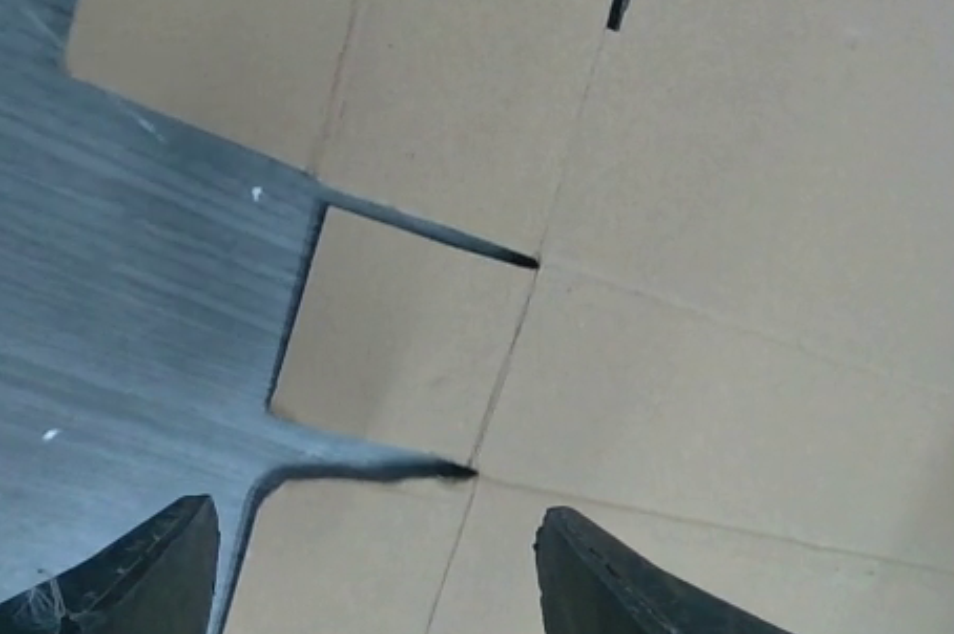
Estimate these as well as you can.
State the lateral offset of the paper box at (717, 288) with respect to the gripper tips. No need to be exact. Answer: 11 cm to the right
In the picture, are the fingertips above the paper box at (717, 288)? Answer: no
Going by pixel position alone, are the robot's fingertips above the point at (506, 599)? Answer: yes
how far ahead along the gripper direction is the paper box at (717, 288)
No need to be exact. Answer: 11 cm
